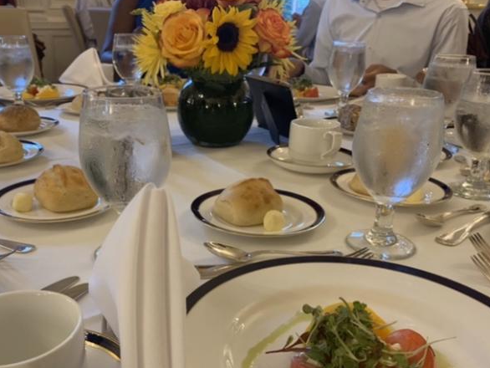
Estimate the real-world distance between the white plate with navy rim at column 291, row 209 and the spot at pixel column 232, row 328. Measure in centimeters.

25.8cm

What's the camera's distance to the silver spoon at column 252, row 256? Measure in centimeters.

70.1cm

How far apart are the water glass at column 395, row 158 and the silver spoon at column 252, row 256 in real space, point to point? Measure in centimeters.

16.4cm

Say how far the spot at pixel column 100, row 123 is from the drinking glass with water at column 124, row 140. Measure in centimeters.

2.7cm

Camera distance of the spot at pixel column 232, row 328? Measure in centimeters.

57.9cm

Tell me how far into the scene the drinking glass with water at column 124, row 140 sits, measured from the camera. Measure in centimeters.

67.2cm

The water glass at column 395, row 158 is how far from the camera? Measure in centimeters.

69.5cm

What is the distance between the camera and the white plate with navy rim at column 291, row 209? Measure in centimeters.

80.6cm

